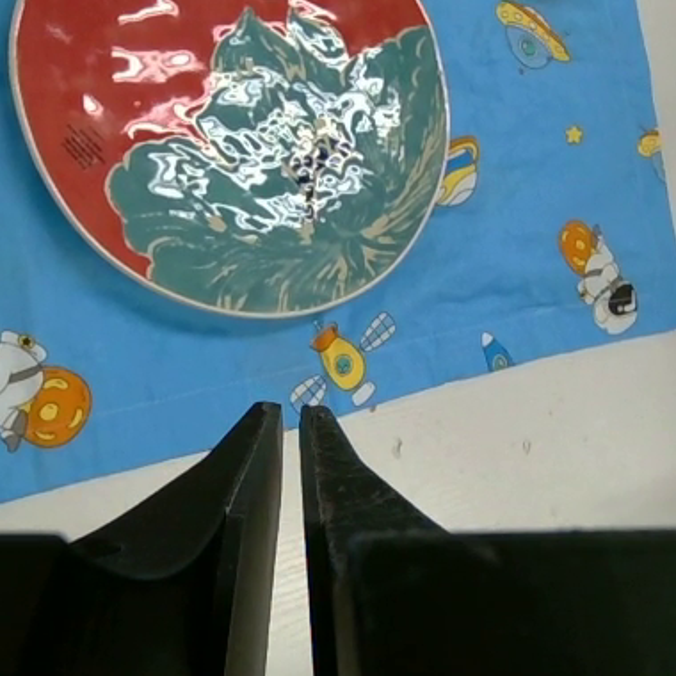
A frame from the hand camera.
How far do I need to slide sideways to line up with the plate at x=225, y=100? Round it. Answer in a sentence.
I'd say 4cm to the left.

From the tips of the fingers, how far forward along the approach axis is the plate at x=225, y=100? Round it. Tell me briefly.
Something like 22cm.

